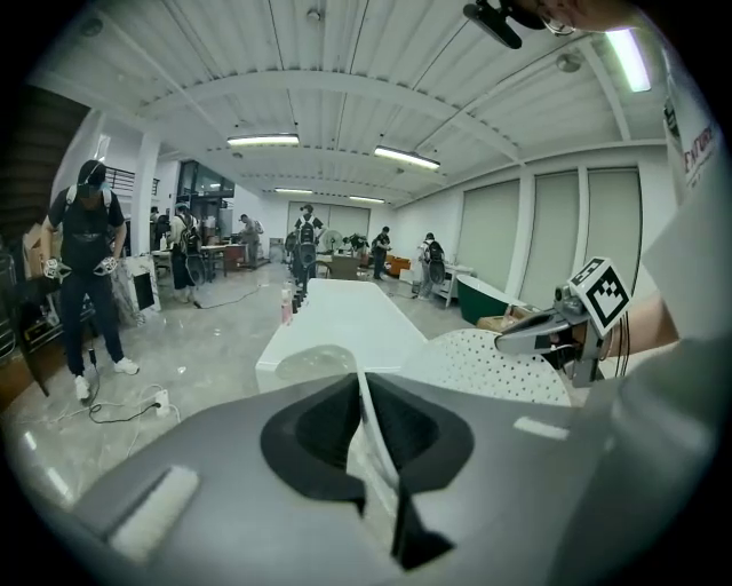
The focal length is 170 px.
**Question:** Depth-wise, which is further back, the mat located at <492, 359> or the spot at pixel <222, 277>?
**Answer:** spot at pixel <222, 277>

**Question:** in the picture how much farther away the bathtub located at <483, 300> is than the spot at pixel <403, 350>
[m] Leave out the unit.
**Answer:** 1.50

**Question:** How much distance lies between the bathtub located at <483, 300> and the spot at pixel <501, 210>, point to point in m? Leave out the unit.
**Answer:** 1.95

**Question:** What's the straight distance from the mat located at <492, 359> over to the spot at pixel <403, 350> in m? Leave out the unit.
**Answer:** 0.55

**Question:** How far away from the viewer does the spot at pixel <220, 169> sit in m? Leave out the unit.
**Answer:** 3.02

